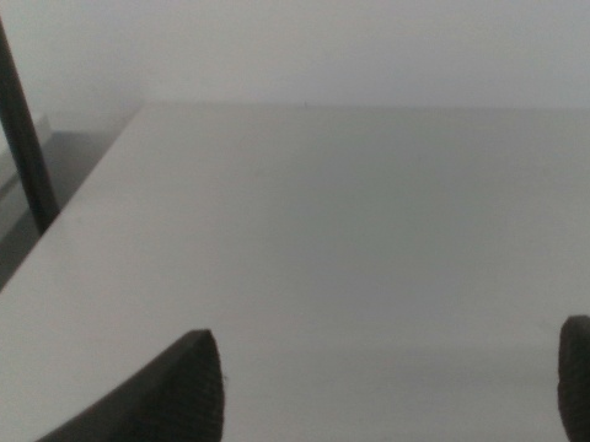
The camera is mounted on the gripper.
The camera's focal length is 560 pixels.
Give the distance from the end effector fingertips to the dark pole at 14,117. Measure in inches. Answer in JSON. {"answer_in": 16.1}
